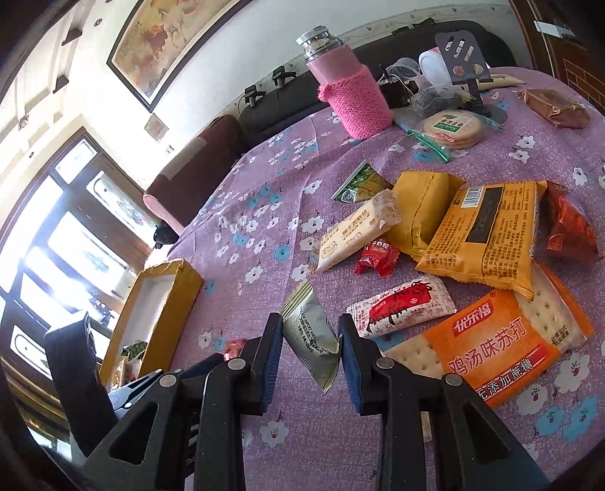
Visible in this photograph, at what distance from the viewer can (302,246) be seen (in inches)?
9.33

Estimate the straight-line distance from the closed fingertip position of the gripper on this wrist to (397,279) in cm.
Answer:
7.3

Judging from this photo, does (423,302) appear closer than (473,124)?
Yes

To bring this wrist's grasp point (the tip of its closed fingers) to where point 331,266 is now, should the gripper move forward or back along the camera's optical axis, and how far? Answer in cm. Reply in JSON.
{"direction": "forward", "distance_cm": 6.4}

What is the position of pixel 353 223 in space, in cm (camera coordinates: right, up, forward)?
(3.6, 3.0, 18.3)

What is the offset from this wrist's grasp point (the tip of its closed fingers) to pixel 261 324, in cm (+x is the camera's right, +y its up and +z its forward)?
(-4.5, -2.3, 7.7)

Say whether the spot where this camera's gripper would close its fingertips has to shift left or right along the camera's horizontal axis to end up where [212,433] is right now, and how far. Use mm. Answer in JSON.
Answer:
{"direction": "left", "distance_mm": 27}

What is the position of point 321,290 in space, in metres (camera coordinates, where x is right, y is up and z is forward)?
(0.010, -0.025, 0.191)

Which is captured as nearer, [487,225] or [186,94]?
[487,225]

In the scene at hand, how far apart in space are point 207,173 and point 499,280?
5.400ft

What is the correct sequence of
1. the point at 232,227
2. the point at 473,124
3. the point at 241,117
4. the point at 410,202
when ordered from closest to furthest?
the point at 410,202 → the point at 473,124 → the point at 232,227 → the point at 241,117

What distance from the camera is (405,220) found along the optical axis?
15.2cm

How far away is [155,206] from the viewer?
3.872 ft

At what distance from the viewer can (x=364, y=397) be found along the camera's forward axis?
66 mm

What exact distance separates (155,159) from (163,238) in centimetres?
129.0

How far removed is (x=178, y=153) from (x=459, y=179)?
164.8cm

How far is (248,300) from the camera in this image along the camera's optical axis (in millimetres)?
237

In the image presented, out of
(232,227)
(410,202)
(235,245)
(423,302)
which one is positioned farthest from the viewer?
(232,227)

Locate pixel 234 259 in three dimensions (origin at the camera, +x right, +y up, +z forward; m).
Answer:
(-0.100, 0.001, 0.303)

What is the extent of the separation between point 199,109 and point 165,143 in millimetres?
743

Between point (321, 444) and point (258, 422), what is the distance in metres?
0.056

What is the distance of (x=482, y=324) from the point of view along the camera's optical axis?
0.091 metres

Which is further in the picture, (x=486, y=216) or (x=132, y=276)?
(x=132, y=276)

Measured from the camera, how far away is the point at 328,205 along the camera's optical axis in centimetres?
24.7

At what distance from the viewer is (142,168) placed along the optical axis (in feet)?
7.888

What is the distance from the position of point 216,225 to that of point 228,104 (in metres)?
1.745

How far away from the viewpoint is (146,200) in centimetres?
115.3
